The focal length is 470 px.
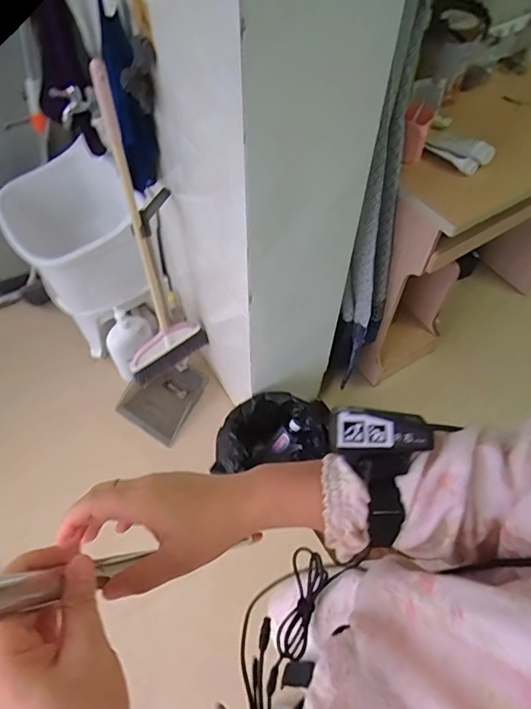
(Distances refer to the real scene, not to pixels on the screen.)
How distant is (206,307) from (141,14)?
749mm

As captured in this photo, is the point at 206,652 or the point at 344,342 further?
the point at 344,342

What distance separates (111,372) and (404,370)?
3.564ft

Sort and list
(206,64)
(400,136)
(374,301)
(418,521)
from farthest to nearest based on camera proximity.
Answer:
(374,301)
(400,136)
(206,64)
(418,521)

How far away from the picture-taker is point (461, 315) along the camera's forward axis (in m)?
1.871

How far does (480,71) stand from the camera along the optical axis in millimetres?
1326

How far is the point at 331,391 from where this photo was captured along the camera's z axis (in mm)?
1644

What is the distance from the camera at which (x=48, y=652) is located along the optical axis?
24.8 centimetres

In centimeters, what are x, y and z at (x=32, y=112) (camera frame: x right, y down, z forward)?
(-69.0, -71.8, 138.6)

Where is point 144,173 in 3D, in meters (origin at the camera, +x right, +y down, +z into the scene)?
(-0.286, -0.427, 1.103)

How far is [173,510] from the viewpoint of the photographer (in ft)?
1.059

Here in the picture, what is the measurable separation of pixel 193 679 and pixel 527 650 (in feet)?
4.183

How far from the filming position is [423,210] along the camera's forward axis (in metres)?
1.105

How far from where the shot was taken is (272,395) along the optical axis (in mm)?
1327

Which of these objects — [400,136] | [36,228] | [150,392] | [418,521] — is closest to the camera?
[418,521]

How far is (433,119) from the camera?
3.860 feet

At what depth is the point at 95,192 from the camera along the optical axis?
1452mm

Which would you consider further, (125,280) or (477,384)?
(477,384)

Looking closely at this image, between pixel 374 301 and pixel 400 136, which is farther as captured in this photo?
pixel 374 301

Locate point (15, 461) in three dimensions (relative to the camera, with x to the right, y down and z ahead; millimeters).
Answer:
(-793, 340, 1484)

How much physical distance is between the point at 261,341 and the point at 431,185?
57.8 centimetres

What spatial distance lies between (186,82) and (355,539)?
0.752 meters

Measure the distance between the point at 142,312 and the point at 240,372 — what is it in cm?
52.2
